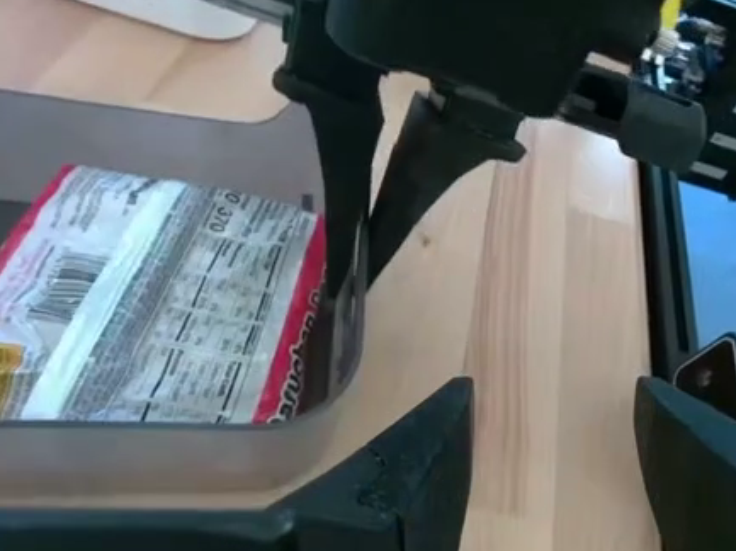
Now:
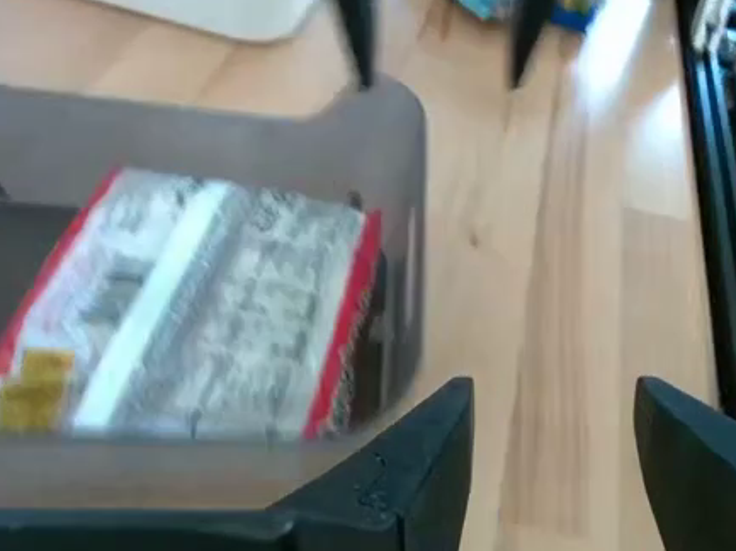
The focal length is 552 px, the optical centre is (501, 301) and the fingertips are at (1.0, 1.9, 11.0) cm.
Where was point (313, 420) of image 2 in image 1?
[262, 411]
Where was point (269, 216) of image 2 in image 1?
[222, 216]
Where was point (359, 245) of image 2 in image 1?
[310, 246]
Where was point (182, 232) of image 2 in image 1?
[135, 230]
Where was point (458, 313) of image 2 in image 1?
[408, 311]
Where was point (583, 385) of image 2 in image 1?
[526, 378]
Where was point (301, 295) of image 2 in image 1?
[253, 292]
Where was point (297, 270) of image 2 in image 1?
[249, 268]
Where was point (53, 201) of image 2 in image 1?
[0, 195]
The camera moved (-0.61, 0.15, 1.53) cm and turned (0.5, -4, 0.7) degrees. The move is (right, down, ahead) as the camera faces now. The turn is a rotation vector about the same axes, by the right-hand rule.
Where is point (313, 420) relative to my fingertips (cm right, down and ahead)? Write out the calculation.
Match in image 1: (262, 411)
Lens distortion: small
With the camera's turn undone = (262, 411) rotated by (-0.5, 4, -0.7) degrees = (307, 416)
Disparity in x = 307 - 313 = -6 px, too small to triangulate
Estimated depth ≈ 17.2 cm
Right of the camera = (x - centre x) × depth / focal length = (313 - 501) × 17.2 / 552 = -5.9 cm
Down from the camera = (y - centre y) × depth / focal length = (420 - 301) × 17.2 / 552 = 3.7 cm
Offset = (right, down, depth) - fingertips = (-5.9, 3.7, 17.2) - (1.0, 1.9, 11.0) = (-6.9, 1.8, 6.2) cm
If I closed now, would that point be between the fingertips? no
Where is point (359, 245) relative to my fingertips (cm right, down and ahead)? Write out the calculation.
Match in image 1: (310, 246)
Lens distortion: small
With the camera's turn undone = (310, 246) rotated by (-0.5, 4, -0.7) degrees = (352, 254)
Disparity in y = 254 - 245 = 9 px, too small to triangulate
Estimated depth ≈ 21.2 cm
Right of the camera = (x - centre x) × depth / focal length = (359 - 501) × 21.2 / 552 = -5.5 cm
Down from the camera = (y - centre y) × depth / focal length = (245 - 301) × 21.2 / 552 = -2.2 cm
Offset = (right, down, depth) - fingertips = (-5.5, -2.2, 21.2) - (1.0, 1.9, 11.0) = (-6.5, -4.1, 10.2) cm
If I closed now, would that point be between the fingertips? no
